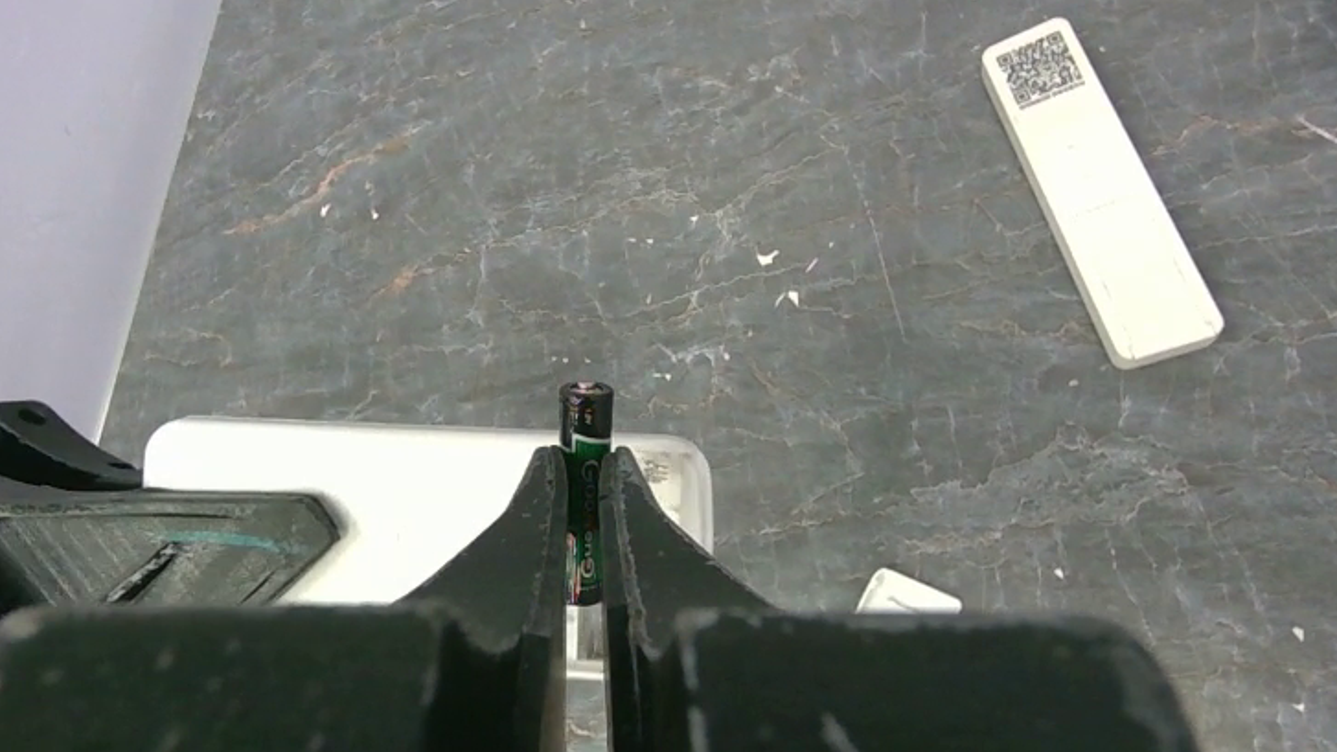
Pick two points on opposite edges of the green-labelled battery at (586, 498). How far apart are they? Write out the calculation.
True size ≈ 3.9 cm
Endpoints: (586, 383), (586, 603)
Size in pixels = 603 − 383 = 220 px
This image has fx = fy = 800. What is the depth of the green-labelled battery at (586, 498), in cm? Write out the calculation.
Depth = focal length × true size ÷ size in pixels = 800 × 3.9 ÷ 220 = 14.2 cm
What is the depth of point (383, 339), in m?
0.49
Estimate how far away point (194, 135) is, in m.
0.63
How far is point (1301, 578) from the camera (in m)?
0.27
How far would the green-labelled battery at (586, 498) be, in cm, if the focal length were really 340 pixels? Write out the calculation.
Depth = focal length × true size ÷ size in pixels = 340 × 3.9 ÷ 220 = 6.0 cm
